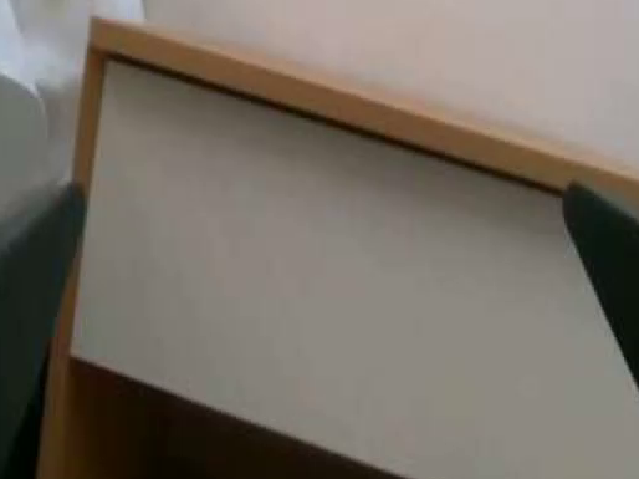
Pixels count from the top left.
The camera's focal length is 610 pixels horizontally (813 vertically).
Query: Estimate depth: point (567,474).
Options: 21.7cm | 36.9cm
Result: 36.9cm
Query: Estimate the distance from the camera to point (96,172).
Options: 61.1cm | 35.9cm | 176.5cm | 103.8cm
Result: 35.9cm
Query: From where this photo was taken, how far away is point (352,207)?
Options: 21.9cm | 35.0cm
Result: 35.0cm
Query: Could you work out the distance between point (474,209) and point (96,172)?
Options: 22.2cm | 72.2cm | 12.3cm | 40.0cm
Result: 22.2cm
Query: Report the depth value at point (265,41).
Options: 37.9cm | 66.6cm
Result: 66.6cm
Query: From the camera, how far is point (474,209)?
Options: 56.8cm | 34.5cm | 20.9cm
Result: 34.5cm
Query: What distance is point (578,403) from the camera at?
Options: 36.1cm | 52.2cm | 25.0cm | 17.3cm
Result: 36.1cm
